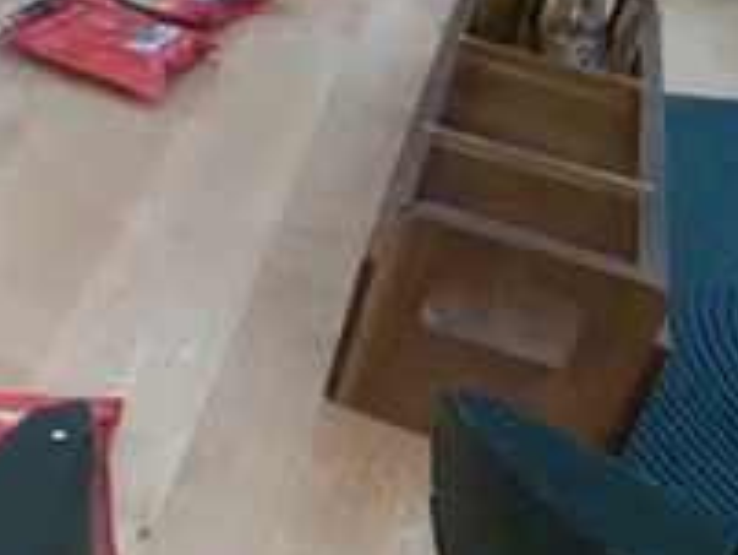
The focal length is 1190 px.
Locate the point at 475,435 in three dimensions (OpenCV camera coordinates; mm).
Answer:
(8, 12, 97)

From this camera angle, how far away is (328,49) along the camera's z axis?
0.520m

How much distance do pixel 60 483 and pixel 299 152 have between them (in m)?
0.367

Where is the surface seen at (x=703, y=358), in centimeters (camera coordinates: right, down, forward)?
(10.2, 2.5, 40.1)

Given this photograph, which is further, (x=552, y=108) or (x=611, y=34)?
(x=611, y=34)

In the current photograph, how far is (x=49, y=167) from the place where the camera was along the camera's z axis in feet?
1.291

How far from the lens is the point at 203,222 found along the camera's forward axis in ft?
1.289

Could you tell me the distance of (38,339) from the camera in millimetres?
327

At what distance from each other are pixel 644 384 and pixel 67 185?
191 mm

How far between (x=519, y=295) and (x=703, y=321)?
13.3 cm

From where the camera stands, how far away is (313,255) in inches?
15.64

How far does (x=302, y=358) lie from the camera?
355 mm

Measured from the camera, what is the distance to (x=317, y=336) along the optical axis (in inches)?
14.36

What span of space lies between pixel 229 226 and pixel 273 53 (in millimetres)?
132

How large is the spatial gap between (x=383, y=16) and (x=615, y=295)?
29.6cm

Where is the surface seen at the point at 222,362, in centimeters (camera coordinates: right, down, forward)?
(-4.3, 2.4, 34.3)

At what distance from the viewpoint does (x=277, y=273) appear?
0.382m

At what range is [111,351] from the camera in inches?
13.08

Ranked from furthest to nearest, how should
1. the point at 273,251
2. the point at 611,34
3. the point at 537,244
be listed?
the point at 611,34 → the point at 273,251 → the point at 537,244

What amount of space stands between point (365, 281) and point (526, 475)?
0.767 feet

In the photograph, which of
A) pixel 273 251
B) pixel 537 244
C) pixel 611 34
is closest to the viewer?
pixel 537 244

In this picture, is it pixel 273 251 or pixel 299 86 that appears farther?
pixel 299 86
